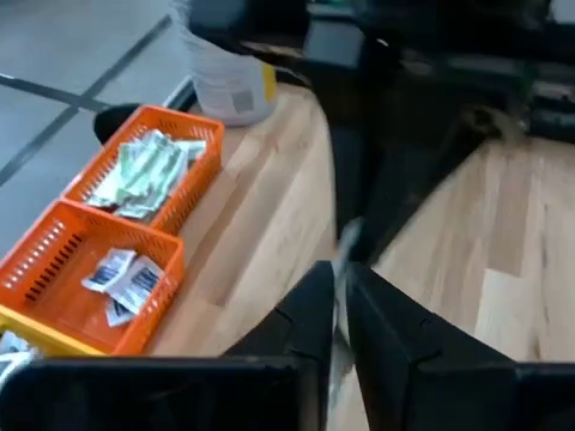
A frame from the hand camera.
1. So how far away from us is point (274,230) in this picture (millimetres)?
~423 millimetres
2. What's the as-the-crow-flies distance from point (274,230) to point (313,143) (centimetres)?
~13.7 centimetres
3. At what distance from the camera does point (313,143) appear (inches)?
~19.4 inches
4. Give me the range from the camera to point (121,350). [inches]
~12.2 inches
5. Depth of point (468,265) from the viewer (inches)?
~14.9 inches
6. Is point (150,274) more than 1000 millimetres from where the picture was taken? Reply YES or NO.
NO
